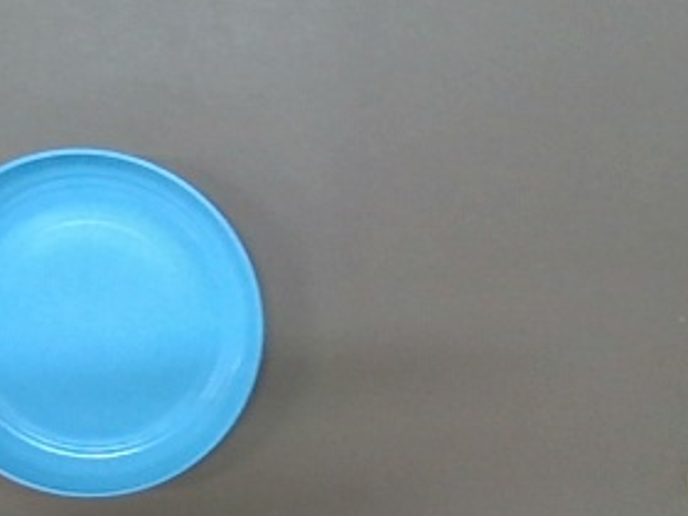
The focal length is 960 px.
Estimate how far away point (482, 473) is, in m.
0.58
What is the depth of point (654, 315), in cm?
56.1
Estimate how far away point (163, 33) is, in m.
0.51
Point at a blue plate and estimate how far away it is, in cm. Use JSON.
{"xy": [82, 305], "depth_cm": 54.0}
